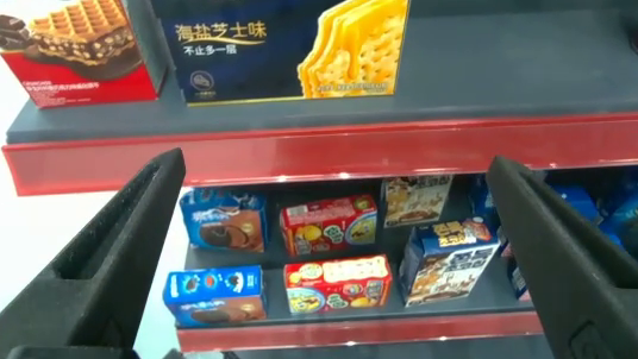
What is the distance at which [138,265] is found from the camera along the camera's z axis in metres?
0.09

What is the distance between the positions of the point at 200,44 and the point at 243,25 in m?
0.03

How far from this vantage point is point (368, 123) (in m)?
0.29

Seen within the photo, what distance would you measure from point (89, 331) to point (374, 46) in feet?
0.81

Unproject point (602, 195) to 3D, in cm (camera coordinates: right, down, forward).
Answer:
(47.0, 2.7, 67.5)

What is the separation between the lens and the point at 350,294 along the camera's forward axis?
0.59m

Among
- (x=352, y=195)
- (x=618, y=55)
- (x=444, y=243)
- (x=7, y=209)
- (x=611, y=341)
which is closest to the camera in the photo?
(x=611, y=341)

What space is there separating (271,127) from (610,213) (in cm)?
63.6

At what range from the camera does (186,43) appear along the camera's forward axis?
257mm

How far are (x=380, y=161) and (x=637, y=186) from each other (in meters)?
0.54

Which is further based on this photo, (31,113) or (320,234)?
(320,234)

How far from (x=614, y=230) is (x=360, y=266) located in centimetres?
44.9

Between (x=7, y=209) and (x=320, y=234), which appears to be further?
(x=7, y=209)

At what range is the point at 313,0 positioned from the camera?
0.24 meters

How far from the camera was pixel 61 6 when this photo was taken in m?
0.24

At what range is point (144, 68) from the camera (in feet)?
0.92

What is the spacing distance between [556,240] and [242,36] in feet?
0.73

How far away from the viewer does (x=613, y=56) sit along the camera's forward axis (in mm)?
347

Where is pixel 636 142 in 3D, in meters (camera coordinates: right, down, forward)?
(0.244, -0.029, 0.316)

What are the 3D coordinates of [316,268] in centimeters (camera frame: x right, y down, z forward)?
(-0.5, 13.1, 58.4)

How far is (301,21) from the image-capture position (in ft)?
0.83

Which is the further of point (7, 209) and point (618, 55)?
point (7, 209)

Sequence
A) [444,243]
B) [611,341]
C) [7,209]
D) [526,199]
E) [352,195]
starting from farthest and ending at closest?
1. [7,209]
2. [352,195]
3. [444,243]
4. [526,199]
5. [611,341]
